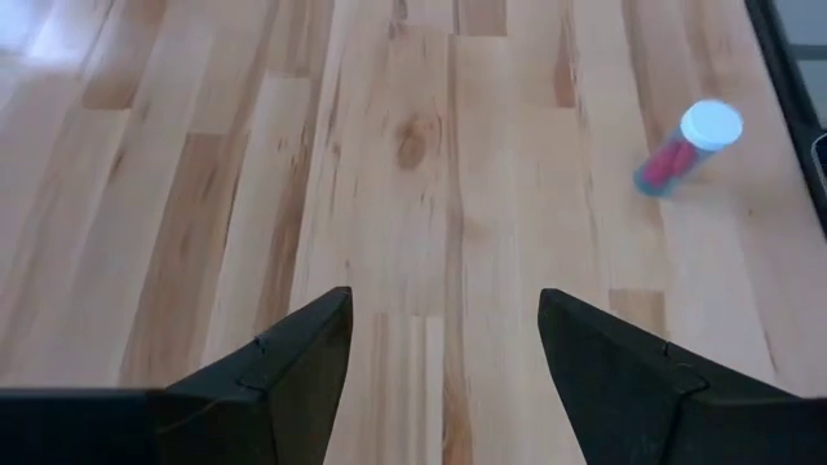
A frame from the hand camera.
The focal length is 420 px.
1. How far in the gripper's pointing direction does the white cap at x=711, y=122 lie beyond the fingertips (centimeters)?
11.9 centimeters.
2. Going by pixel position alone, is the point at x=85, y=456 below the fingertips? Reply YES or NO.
YES.
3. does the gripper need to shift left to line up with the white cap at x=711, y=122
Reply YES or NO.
NO.
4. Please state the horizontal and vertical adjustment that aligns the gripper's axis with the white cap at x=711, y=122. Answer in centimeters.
13.7 centimeters right; 3.8 centimeters up.
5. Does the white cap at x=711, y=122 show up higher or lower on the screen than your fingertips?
Higher.
